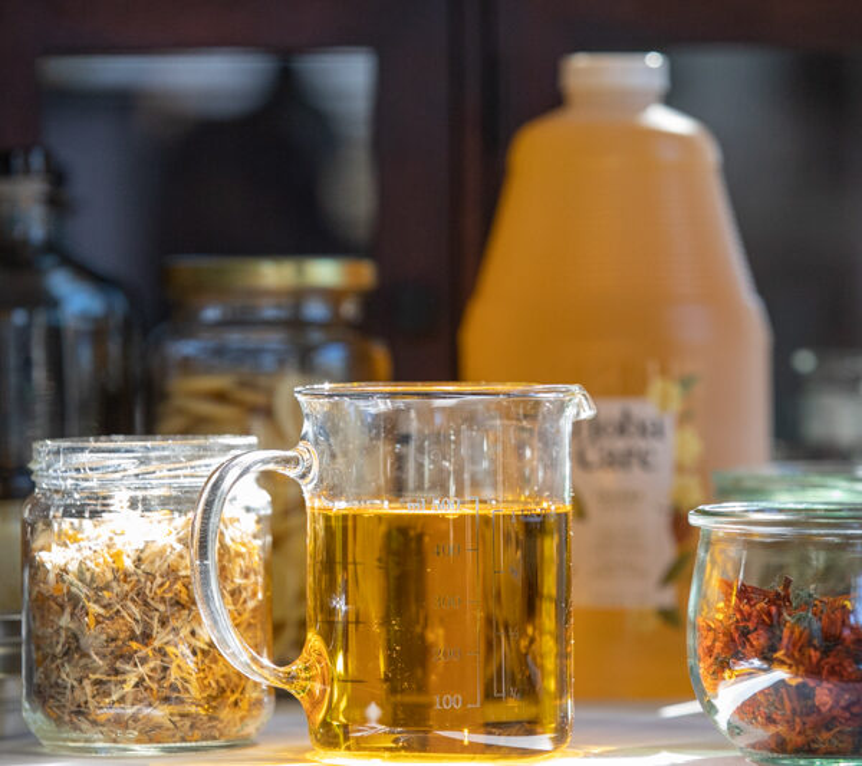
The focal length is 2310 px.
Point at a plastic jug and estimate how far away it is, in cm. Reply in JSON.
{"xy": [637, 347], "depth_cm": 97.0}
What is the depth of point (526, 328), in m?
0.99
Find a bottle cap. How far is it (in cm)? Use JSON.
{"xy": [615, 72], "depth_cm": 100.7}
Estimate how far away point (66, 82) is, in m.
1.05
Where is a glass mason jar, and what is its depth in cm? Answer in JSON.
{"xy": [260, 374], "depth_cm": 95.3}
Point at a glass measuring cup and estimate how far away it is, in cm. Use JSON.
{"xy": [423, 568], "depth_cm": 80.9}
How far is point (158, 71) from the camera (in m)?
1.06
